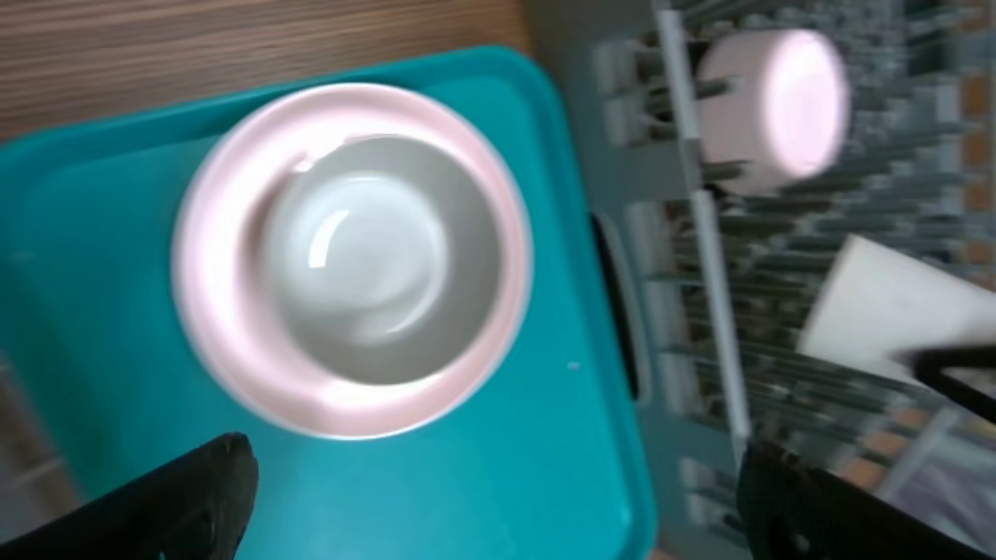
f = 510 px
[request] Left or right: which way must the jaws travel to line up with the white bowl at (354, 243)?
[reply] left
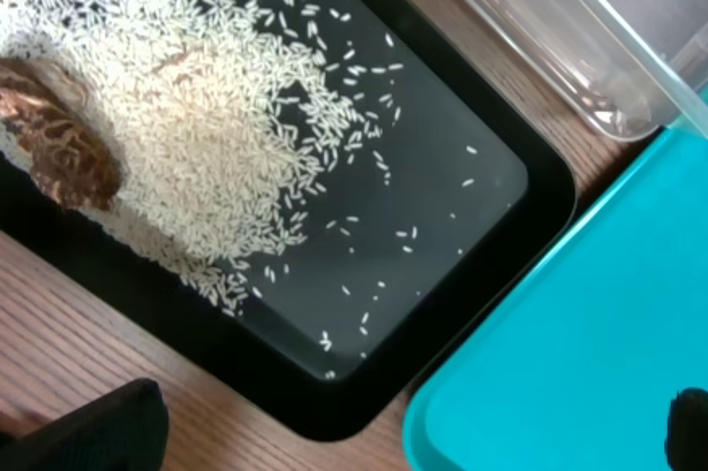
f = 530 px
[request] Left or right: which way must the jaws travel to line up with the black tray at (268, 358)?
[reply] left
